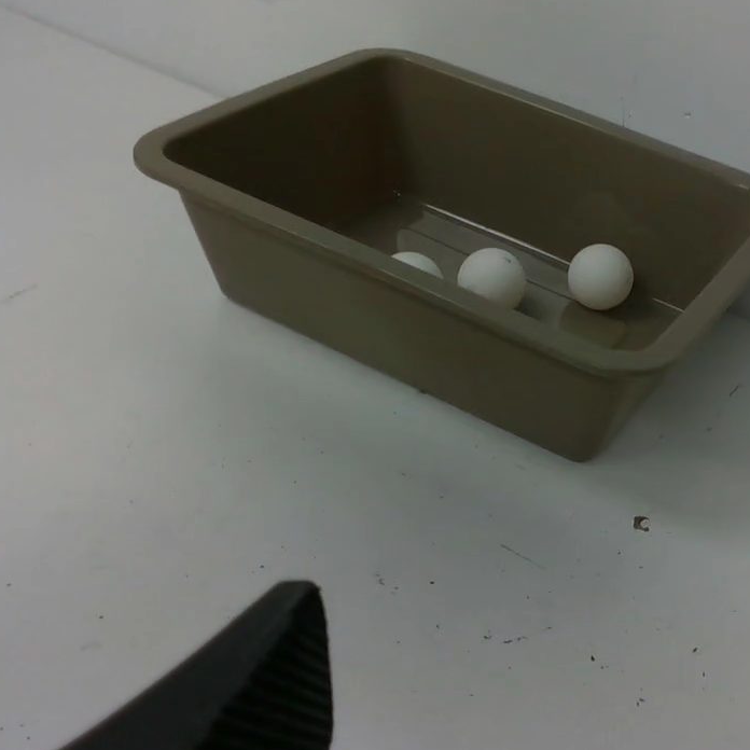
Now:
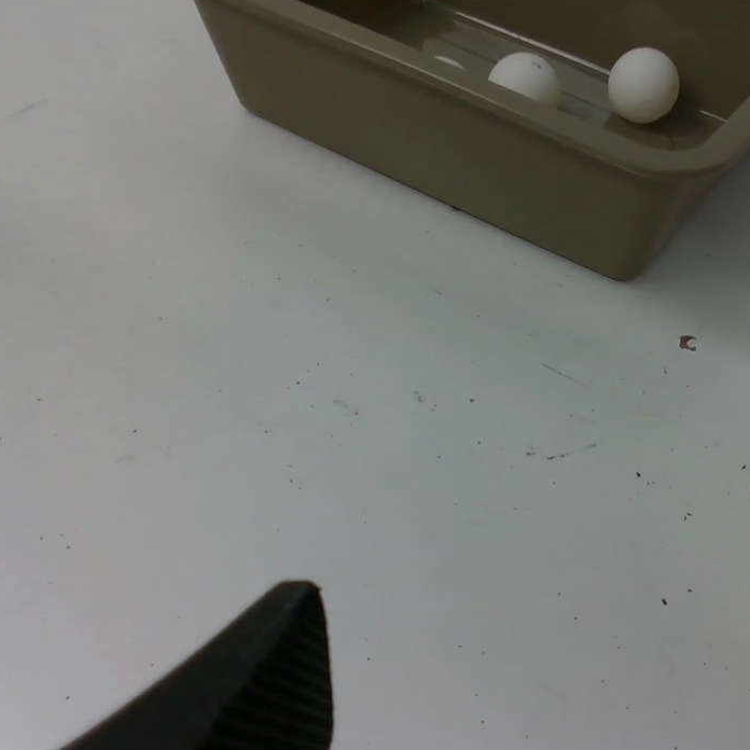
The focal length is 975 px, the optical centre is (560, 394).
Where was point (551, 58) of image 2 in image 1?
[516, 250]
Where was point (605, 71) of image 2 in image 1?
[565, 262]
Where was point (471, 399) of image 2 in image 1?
[431, 581]
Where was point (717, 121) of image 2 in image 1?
[669, 310]
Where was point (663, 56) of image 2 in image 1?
[618, 252]
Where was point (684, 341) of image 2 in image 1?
[638, 521]
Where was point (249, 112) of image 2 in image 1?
[228, 299]
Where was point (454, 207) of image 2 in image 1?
[421, 390]
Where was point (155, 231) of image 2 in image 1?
[134, 415]
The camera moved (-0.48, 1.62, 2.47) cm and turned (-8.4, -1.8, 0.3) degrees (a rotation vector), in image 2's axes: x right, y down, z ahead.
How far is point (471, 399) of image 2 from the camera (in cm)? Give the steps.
Match in image 1: (431, 581)
Lens distortion: small
Without the rotation = (431, 581) rotated by (8.4, 1.8, -0.3) degrees = (465, 436)
Disparity in y = 436 - 399 = 37 px
Pixels from centre = 436 - 394 = 42 px
Depth = (focal length · move down - pixels from centre · move ahead) / disparity = (975 · 1.62 - 42 · 2.47) / 37 = (1579.5 - 103.74) / 37 = 1475.76 / 37 = 39.9 cm
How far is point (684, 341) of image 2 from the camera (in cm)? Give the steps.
Match in image 1: (638, 521)
Lens distortion: small
Without the rotation = (638, 521) rotated by (8.4, 1.8, -0.3) degrees = (668, 377)
Disparity in y = 377 - 341 = 36 px
Pixels from centre = 377 - 394 = -17 px
Depth = (focal length · move down - pixels from centre · move ahead) / disparity = (975 · 1.62 - (-17) · 2.47) / 36 = (1579.5 - (-41.99)) / 36 = 1621.49 / 36 = 45.0 cm
